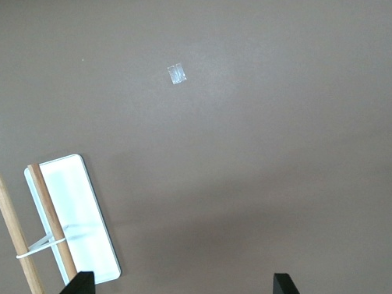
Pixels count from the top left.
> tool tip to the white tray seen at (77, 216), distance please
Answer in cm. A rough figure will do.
44
